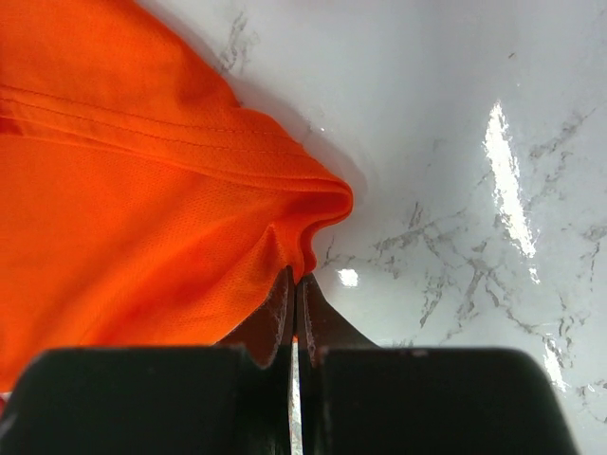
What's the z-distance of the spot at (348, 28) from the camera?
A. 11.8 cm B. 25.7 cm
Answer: A.
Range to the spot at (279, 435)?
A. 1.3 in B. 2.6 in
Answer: B.
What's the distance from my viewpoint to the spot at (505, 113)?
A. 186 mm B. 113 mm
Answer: B.
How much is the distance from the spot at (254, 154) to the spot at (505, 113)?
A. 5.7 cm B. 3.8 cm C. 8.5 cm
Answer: C.
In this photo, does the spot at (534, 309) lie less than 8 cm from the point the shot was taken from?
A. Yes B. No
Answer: B.
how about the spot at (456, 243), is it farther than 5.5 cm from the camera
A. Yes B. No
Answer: A.
